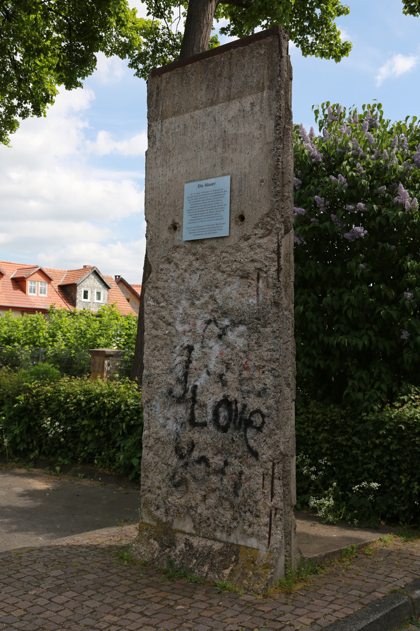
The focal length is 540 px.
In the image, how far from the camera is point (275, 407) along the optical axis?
393 centimetres

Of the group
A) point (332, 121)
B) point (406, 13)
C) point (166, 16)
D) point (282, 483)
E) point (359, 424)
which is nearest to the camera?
point (282, 483)

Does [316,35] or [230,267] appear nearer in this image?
[230,267]

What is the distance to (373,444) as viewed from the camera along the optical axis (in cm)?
568

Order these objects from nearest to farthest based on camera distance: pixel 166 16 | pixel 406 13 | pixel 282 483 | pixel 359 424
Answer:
pixel 282 483 < pixel 359 424 < pixel 406 13 < pixel 166 16

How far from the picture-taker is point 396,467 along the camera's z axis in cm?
548

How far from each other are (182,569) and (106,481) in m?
3.65

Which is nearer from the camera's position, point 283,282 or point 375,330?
point 283,282

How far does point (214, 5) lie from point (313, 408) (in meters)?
7.30

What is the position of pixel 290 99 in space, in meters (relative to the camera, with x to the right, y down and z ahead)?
(0.62, -1.65, 4.14)

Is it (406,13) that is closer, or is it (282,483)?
(282,483)

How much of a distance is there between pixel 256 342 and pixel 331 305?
8.09ft

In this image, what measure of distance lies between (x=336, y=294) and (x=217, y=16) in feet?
30.1

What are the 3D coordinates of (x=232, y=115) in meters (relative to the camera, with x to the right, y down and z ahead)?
(0.18, -1.57, 4.28)

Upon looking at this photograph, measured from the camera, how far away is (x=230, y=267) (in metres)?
4.26

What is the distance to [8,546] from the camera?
4934 millimetres

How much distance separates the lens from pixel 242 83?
4.22 metres

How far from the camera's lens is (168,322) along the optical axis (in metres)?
4.58

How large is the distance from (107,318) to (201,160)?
36.8 feet

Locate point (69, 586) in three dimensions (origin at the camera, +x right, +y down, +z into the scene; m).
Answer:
(-0.99, 1.92, 3.84)

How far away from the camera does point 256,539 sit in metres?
3.89

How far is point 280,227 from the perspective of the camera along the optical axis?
4.03m

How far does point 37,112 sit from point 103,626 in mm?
13930
